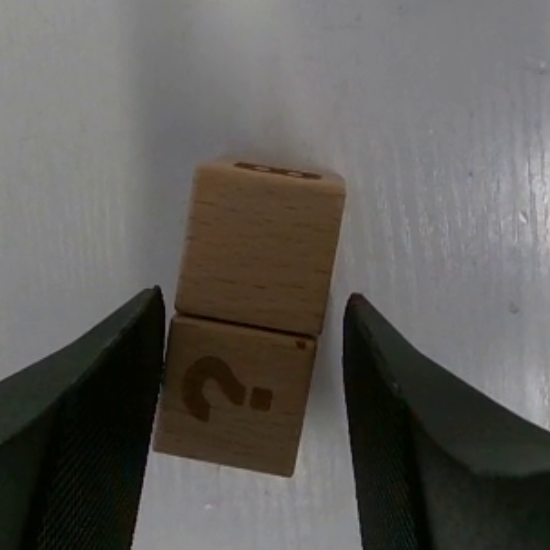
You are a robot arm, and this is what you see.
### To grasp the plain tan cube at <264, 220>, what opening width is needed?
2.9 cm

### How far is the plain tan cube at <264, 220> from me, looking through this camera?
13.7 cm

